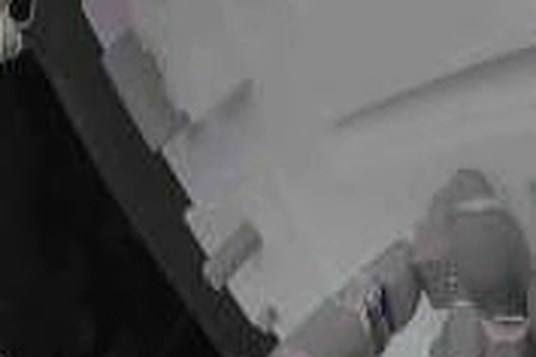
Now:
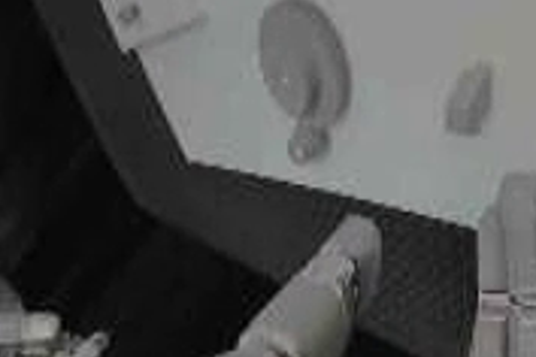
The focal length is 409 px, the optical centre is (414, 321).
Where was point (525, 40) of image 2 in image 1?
out of view
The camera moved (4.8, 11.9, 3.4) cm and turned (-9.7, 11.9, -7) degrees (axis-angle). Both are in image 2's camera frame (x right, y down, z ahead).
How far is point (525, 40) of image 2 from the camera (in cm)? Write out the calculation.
In image 1: out of view, so can't triangulate
Estimated depth ≈ 14.1 cm
